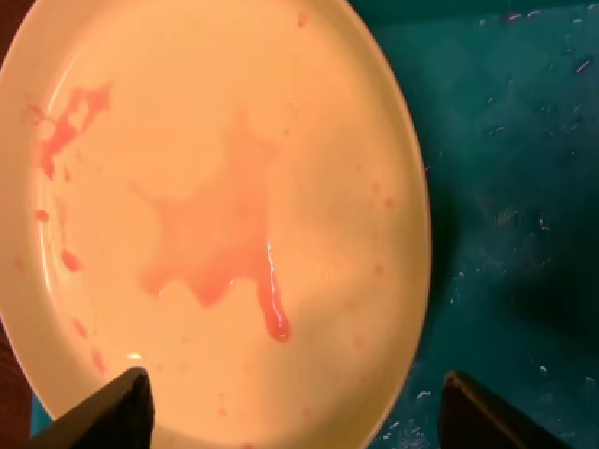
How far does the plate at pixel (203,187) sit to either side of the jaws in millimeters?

Compared with the fingertips, the plate sits off to the side by 32 mm to the left.

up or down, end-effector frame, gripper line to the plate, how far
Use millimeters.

Aligning the fingers with the plate, as seen in the wrist camera, takes a vertical move of 15 mm up.

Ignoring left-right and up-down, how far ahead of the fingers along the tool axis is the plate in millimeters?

Along the tool axis, the plate sits beyond the tool tip by 80 mm.

